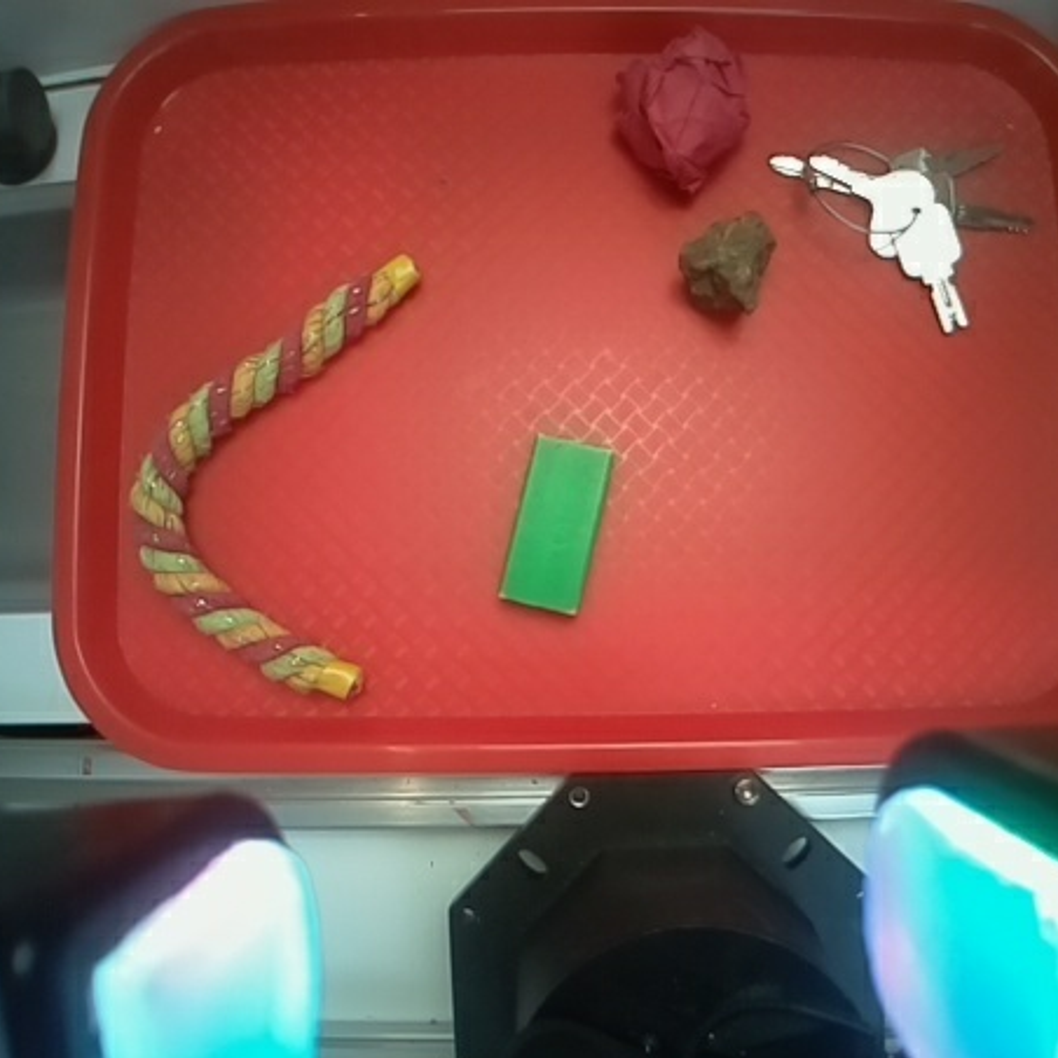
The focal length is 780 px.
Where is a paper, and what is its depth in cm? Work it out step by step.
Position in the image: (679, 106)
Edges: (631, 159), (736, 54)
Span in pixels = sqrt((736 - 631)^2 + (159 - 54)^2) = 148 px
Real span: about 5.2 cm
Distance = focal length * real span / span in pixels = 780 * 5.2 / 148 = 27.4 cm
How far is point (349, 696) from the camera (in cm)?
27.5
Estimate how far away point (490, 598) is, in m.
0.286
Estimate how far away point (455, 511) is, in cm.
28.8
